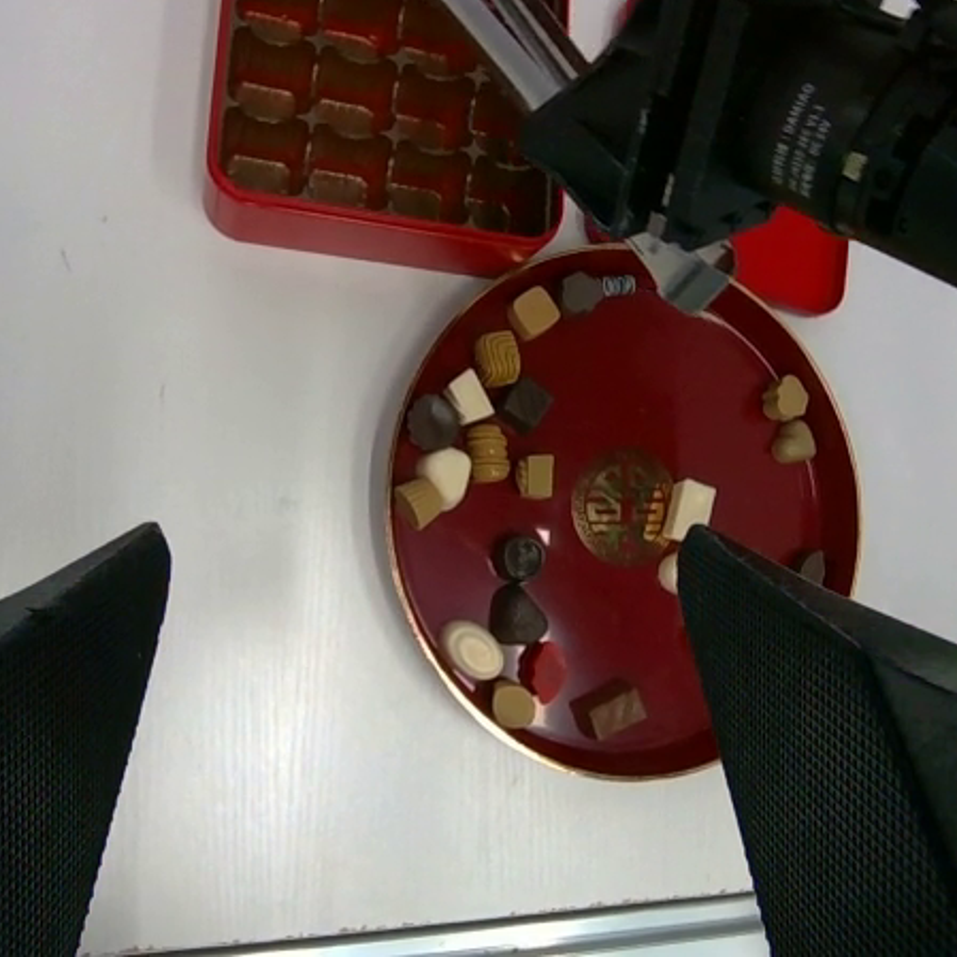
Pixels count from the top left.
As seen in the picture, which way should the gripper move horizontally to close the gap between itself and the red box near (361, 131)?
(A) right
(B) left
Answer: B
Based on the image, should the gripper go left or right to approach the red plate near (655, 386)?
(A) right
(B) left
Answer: A
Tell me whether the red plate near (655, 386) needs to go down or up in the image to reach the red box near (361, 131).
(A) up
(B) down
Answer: A
